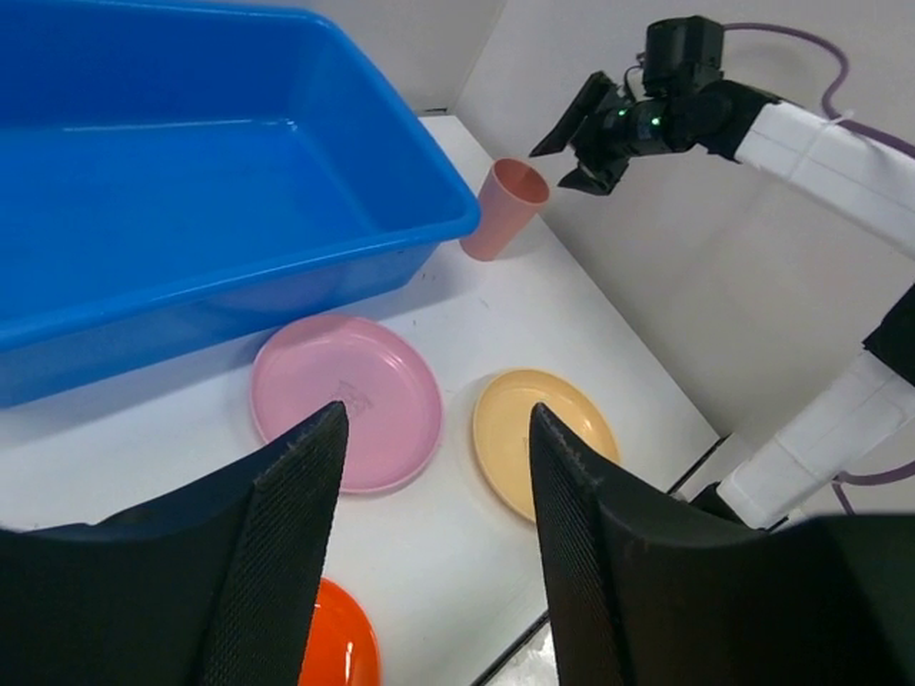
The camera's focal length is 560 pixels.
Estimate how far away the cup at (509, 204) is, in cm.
75.5
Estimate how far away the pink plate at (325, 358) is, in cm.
55.7
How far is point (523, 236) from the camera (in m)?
0.881
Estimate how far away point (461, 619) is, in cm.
50.8
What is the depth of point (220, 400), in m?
0.522
